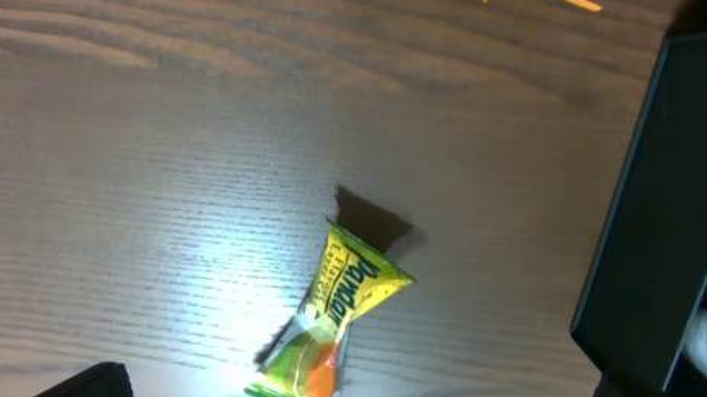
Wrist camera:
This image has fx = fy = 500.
For this image, determine the depth of the spot at x=583, y=383.
Answer:
31.9 cm
How far is the spot at x=142, y=308 from where the picture was taken?
Answer:
29.6 cm
How far into the scene is the spot at x=51, y=346, counting from the camera?
Answer:
30.1 cm
